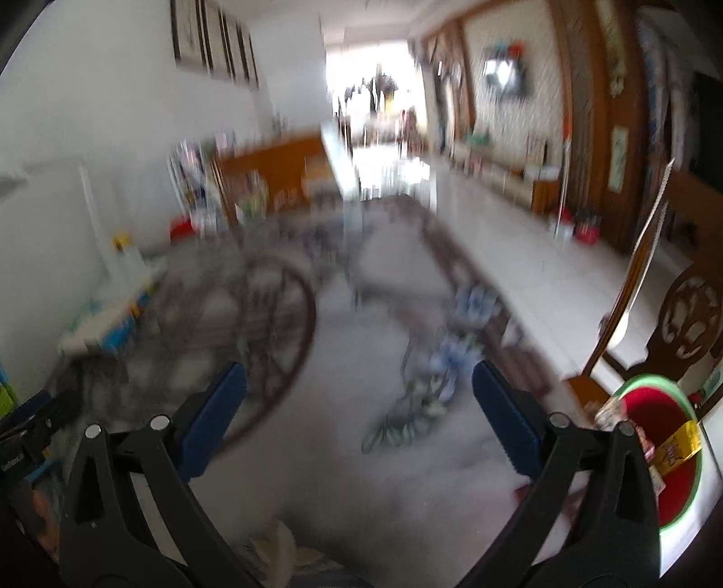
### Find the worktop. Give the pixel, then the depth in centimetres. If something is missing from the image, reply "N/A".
[344, 452], 19.7 centimeters

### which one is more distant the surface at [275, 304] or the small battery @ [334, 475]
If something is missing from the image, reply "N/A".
N/A

